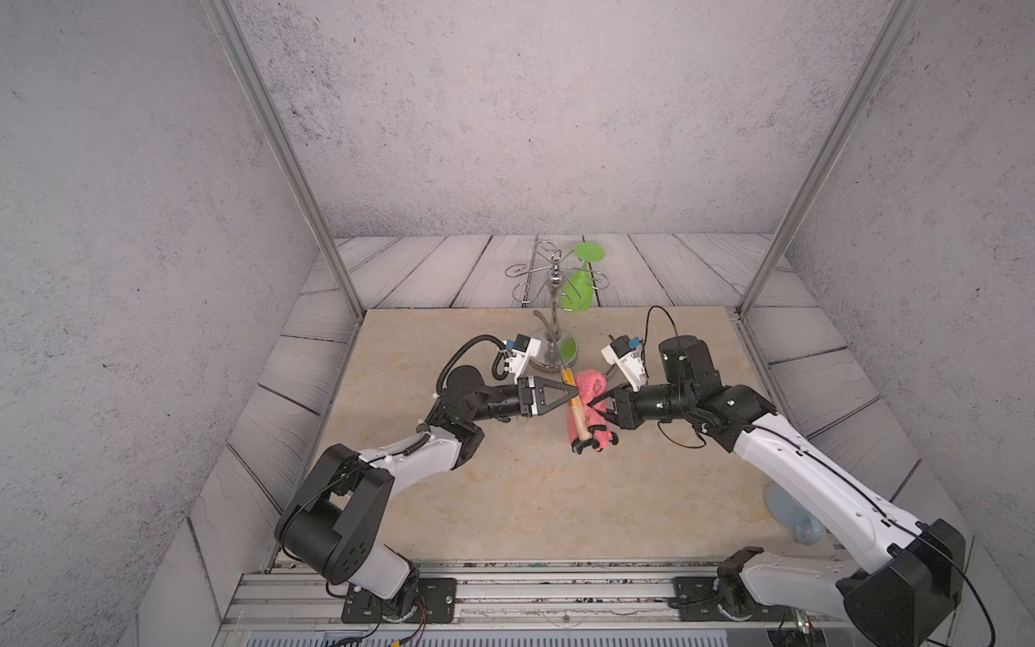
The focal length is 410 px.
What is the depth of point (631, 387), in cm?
65.4
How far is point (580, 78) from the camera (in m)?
0.81
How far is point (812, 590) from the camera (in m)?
0.52
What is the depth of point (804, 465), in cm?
47.2
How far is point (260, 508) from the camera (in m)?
0.83
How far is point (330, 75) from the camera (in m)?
0.80
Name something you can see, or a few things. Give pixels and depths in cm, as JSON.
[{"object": "green plastic goblet", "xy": [579, 283], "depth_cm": 100.5}, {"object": "aluminium mounting rail base", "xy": [415, 603], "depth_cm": 73.5}]
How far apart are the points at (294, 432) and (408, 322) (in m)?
0.43
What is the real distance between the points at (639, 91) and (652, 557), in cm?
93.5
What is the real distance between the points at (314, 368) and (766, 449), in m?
1.00
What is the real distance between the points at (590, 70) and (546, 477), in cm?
84.4
